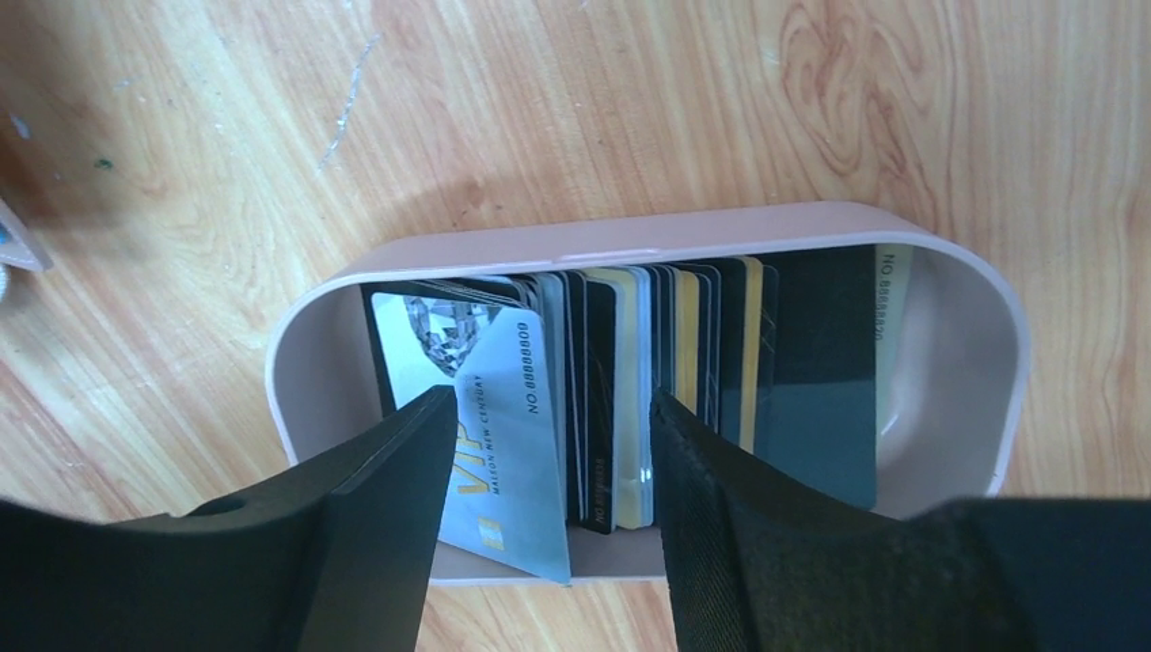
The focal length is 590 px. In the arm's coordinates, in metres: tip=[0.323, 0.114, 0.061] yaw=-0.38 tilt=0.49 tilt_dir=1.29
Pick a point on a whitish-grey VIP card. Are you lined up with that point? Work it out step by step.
Whitish-grey VIP card: pixel (466, 345)
Going straight down, the gripper lands at: (547, 399)
Error right in the picture ≈ -0.020 m
Error up in the picture ≈ 0.015 m
Picture right, in the arm's axes = (cos(yaw), sin(yaw)) = (cos(-0.38), sin(-0.38)) = (0.929, -0.371)
Picture up, in the arm's axes = (-sin(yaw), cos(yaw)) = (0.371, 0.929)
Move = error right × picture right + error up × picture up = -0.020 × (0.929, -0.371) + 0.015 × (0.371, 0.929) = (-0.013, 0.021) m
New position = tip + move = (0.323, 0.114) + (-0.013, 0.021) = (0.310, 0.135) m
Length of the move = √((-0.013)² + 0.021²) = 0.025 m
Lined up (within 0.02 m)? 0.025 ≥ 0.02, so no
